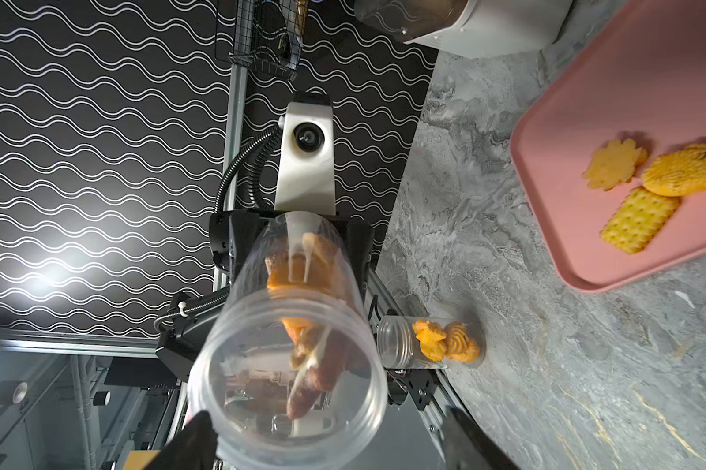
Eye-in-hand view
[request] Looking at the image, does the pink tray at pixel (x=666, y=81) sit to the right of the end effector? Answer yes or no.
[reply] Yes.
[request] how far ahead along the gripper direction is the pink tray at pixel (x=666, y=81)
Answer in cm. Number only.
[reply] 21.8
